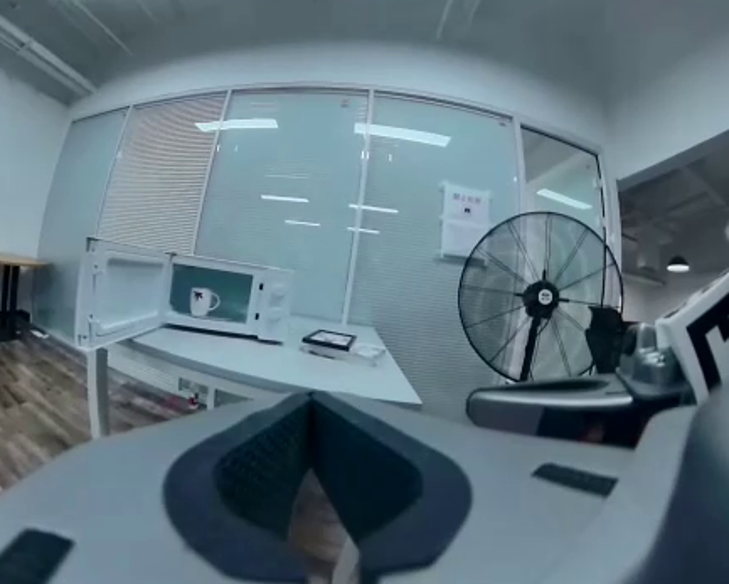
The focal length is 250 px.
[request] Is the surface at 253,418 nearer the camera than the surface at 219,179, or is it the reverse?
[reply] The surface at 253,418.
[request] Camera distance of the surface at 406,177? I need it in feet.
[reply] 5 ft.
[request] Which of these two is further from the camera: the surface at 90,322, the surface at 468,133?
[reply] The surface at 468,133.
